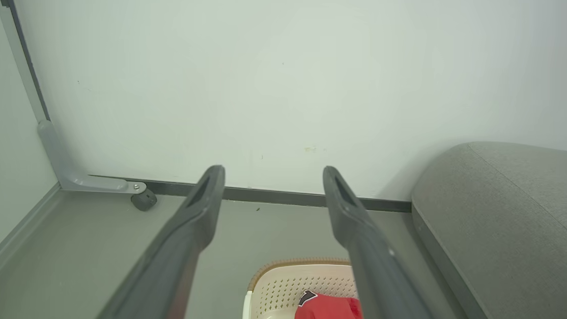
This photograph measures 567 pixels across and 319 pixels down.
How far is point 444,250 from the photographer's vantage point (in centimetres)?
58.4

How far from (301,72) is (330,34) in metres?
0.094

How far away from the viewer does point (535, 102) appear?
0.630 metres

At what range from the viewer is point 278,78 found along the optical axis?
56.0cm

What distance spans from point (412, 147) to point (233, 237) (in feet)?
1.799

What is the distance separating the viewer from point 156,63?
20.32 inches

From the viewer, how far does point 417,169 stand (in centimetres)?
74.0

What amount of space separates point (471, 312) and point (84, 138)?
3.284 ft

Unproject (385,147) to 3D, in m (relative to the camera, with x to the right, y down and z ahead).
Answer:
(0.280, -0.032, 0.688)

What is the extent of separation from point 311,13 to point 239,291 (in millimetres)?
606

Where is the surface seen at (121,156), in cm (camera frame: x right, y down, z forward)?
(-43.9, -0.7, 63.8)

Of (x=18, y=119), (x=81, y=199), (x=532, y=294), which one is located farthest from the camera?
(x=81, y=199)

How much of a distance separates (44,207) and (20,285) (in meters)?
0.178

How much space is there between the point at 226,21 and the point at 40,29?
0.383 meters

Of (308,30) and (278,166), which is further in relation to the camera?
(278,166)

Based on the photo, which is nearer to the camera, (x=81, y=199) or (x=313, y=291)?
(x=313, y=291)

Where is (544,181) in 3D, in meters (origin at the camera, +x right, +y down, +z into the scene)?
(0.513, 0.043, 0.475)

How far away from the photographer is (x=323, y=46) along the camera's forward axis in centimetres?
52.8

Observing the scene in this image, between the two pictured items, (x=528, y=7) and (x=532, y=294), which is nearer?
(x=532, y=294)

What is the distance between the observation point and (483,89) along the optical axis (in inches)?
23.86

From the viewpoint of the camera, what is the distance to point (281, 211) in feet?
2.466

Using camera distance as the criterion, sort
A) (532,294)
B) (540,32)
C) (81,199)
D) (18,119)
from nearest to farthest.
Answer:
(532,294) < (18,119) < (540,32) < (81,199)

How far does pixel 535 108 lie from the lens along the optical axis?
25.26 inches
